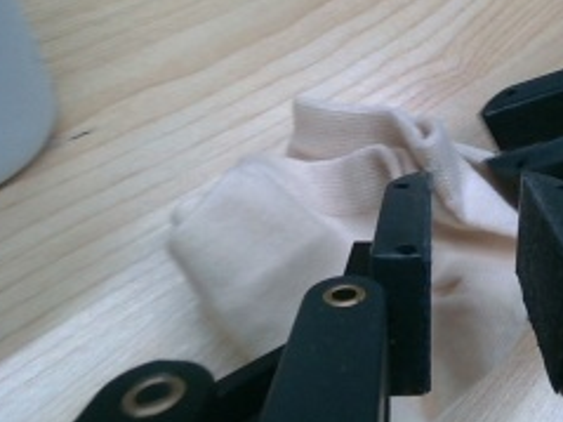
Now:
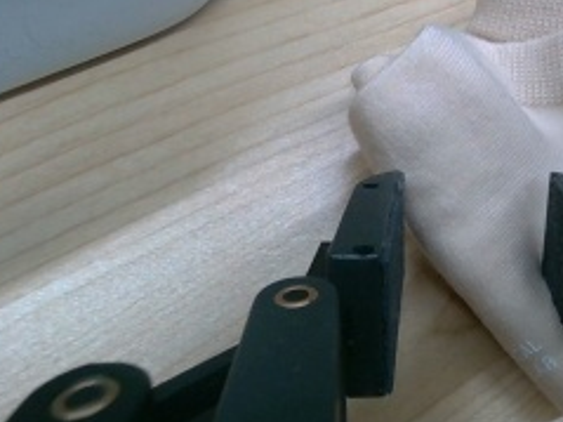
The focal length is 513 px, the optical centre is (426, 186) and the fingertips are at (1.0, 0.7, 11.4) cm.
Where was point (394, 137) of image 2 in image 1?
[209, 267]
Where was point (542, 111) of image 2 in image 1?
[346, 221]
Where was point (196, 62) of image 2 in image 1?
[29, 213]
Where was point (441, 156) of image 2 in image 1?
[253, 278]
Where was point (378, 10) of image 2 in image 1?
[207, 138]
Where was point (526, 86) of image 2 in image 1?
[332, 199]
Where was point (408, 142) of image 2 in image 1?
[220, 271]
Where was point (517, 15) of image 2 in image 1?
[324, 136]
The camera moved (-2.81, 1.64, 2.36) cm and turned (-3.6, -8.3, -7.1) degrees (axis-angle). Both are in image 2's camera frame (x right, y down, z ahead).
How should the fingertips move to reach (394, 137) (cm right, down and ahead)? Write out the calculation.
Same point in image 1: (209, 267)
Lens distortion: small
Without the rotation = (209, 267) rotated by (3.6, 8.3, 7.1) degrees = (287, 210)
Parallax in x = 287 - 394 = -107 px
Pixels from centre = 287 - 426 = -139 px
Depth = (focal length * move right - pixels from centre * move ahead) / parallax = (513 * (-2.81) - (-139) * 2.36) / (-107) = (-1441.53 - (-328.04)) / (-107) = -1113.49 / (-107) = 10.4 cm
Right of the camera = (x - centre x) * depth / focal length = (394 - 426) * 10.4 / 513 = -0.6 cm
Down from the camera = (y - centre y) * depth / focal length = (137 - 186) * 10.4 / 513 = -1.0 cm
Offset = (right, down, depth) - fingertips = (-0.6, -1.0, 10.4) - (1.0, 0.7, 11.4) = (-1.6, -1.7, -1.0) cm
Between the fingers? no
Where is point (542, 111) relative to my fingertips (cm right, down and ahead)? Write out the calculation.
Same point in image 1: (346, 221)
Lens distortion: small
Without the rotation = (346, 221) rotated by (3.6, 8.3, 7.1) degrees = (419, 183)
Parallax in x = 419 - 542 = -123 px
Pixels from centre = 419 - 426 = -7 px
Depth = (focal length * move right - pixels from centre * move ahead) / parallax = (513 * (-2.81) - (-7) * 2.36) / (-123) = (-1441.53 - (-16.52)) / (-123) = -1425.01 / (-123) = 11.6 cm
Right of the camera = (x - centre x) * depth / focal length = (542 - 426) * 11.6 / 513 = 2.6 cm
Down from the camera = (y - centre y) * depth / focal length = (111 - 186) * 11.6 / 513 = -1.7 cm
Offset = (right, down, depth) - fingertips = (2.6, -1.7, 11.6) - (1.0, 0.7, 11.4) = (1.6, -2.4, 0.2) cm
Between the fingers? no
